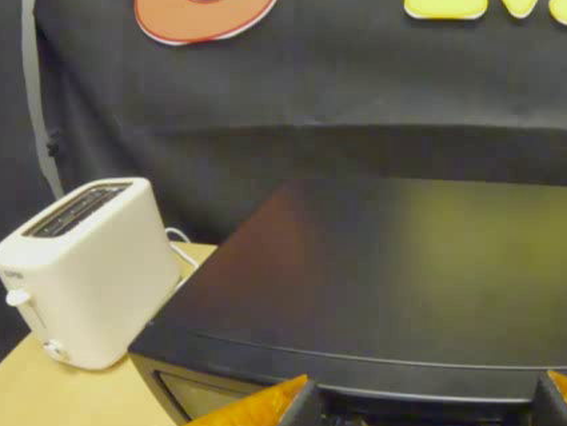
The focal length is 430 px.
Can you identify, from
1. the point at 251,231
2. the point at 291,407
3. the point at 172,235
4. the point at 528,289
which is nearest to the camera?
the point at 291,407

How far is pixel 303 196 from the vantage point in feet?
0.932

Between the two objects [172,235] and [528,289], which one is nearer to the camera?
[528,289]

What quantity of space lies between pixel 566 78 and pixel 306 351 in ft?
1.588

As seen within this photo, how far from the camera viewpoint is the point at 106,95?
2.114 ft

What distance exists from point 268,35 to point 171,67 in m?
0.160

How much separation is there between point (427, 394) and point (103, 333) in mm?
373

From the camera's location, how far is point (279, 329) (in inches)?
6.52

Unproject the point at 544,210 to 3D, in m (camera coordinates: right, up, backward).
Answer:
(0.152, 0.002, -0.219)

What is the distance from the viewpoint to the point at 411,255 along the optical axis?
0.200m

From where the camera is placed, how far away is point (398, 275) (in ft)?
0.610

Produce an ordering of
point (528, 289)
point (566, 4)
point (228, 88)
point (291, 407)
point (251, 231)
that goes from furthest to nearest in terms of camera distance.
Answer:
point (228, 88) > point (566, 4) > point (251, 231) > point (528, 289) > point (291, 407)

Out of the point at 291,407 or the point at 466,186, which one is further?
the point at 466,186

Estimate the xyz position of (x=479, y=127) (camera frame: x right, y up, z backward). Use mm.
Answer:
(230, 121, -468)

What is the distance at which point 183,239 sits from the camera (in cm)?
68.6

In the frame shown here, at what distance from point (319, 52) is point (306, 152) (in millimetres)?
149

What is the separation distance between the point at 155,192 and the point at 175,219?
0.058m

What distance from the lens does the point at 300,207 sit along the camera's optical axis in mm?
269

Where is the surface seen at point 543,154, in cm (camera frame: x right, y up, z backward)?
(31.1, 8.6, -44.9)

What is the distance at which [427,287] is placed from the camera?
17.3 centimetres

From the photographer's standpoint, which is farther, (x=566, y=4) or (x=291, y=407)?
(x=566, y=4)

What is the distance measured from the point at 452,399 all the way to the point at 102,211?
379 mm

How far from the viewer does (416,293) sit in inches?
6.77
